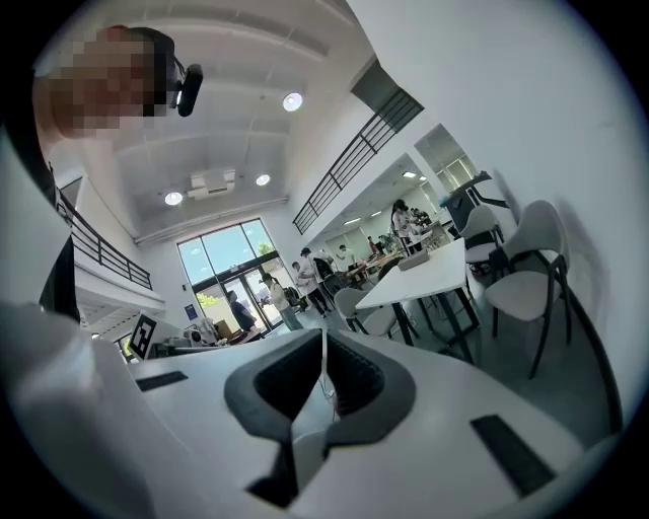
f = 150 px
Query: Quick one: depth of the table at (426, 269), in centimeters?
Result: 86.0 centimeters
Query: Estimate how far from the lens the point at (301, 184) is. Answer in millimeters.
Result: 5388 millimeters
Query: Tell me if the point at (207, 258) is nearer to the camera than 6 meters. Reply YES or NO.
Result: YES
